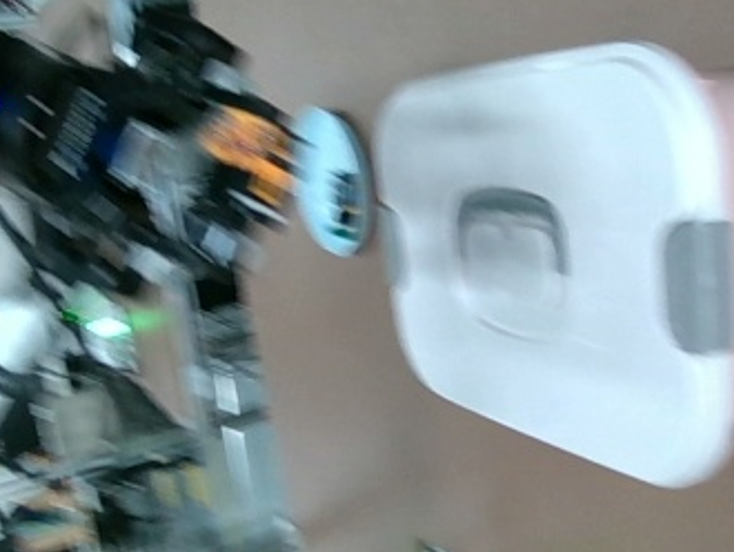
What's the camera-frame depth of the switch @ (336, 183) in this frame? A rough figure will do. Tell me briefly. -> Maybe 107 cm.
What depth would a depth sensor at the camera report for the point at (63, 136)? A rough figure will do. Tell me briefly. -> Maybe 43 cm.
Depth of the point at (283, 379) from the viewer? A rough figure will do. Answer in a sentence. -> Its depth is about 148 cm.
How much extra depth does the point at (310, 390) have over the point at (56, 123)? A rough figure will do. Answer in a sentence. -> It's 95 cm farther away.
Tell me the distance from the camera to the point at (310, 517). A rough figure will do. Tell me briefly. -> 151 cm from the camera.
